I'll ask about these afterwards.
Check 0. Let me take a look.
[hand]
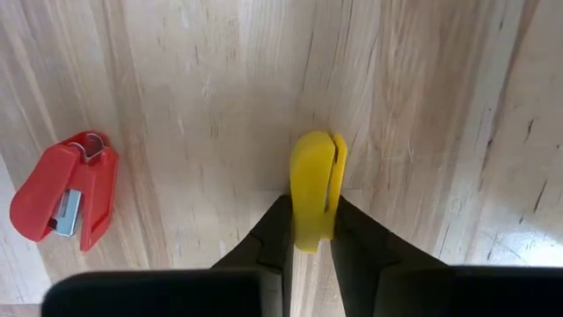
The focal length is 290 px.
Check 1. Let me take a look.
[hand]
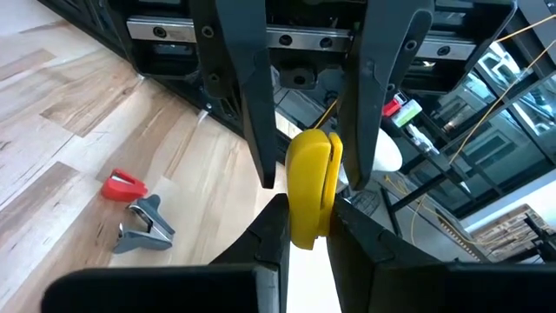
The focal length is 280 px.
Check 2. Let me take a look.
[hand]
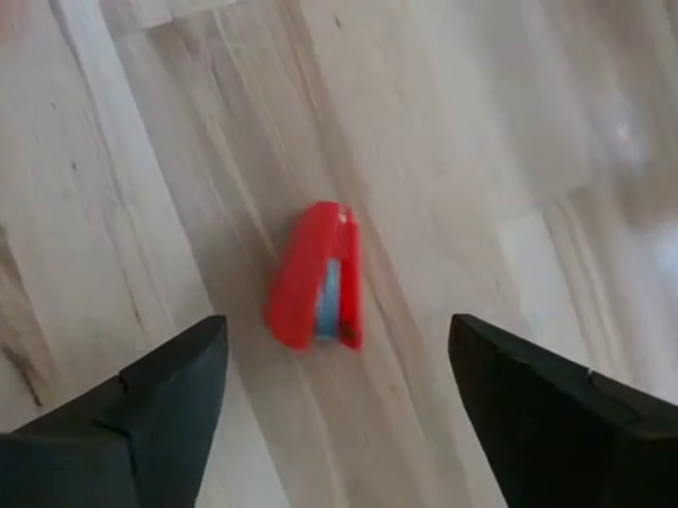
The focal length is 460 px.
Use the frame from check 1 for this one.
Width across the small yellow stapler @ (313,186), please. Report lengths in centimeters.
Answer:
1.6 centimeters.
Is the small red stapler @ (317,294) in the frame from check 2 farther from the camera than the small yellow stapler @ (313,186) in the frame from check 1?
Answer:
Yes.
